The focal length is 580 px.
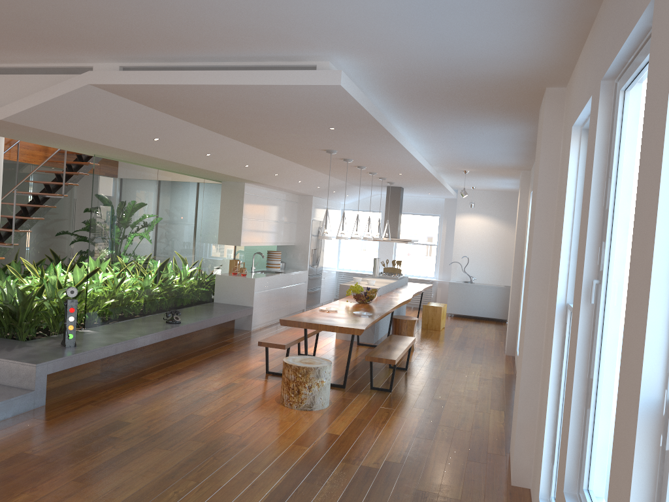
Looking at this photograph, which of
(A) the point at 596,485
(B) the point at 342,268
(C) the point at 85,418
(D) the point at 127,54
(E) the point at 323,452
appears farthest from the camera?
(B) the point at 342,268

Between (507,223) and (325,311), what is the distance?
6807mm

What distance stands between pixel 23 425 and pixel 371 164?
485cm

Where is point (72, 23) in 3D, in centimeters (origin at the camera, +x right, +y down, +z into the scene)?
(-148, -128, 327)

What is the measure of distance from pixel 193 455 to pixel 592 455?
109 inches

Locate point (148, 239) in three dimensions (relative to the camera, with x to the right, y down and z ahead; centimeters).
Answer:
(-234, -14, 730)

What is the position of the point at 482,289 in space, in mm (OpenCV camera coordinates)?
(3060, 804, 11980)

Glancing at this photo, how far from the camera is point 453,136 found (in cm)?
599

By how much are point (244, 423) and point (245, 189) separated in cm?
483

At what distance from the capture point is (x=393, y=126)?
5.16 metres

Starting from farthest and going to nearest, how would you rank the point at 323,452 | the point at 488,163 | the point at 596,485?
the point at 488,163, the point at 323,452, the point at 596,485

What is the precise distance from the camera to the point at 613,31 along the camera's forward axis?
2109 mm

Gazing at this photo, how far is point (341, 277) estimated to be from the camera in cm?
1370

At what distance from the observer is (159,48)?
11.9 ft

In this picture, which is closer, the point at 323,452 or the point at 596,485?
the point at 596,485

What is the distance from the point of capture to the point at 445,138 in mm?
6189

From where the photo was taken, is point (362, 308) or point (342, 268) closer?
point (362, 308)

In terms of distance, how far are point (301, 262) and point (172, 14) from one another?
846 cm

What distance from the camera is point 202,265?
8.69m

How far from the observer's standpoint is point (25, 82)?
14.0 ft

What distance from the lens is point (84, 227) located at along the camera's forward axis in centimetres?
885

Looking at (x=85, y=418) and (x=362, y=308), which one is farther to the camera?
(x=362, y=308)

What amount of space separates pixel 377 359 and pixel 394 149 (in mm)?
2161
